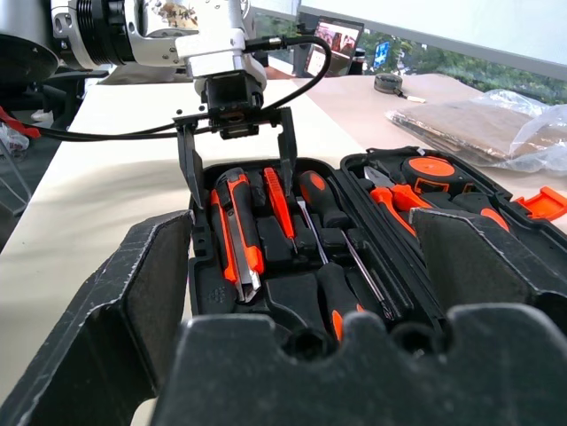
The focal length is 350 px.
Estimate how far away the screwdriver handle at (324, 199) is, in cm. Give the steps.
Actual size ≈ 2.5 cm
Opposite edges: (311, 208), (333, 194)
Size in the image = √((333 - 311)² + (208 - 194)²) = 26 px
Distance from the camera = focal length × actual size / size in the image = 350 × 2.5 / 26 = 33.7 cm
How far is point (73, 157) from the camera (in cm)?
41.4
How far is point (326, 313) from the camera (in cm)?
22.8
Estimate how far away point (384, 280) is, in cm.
24.9
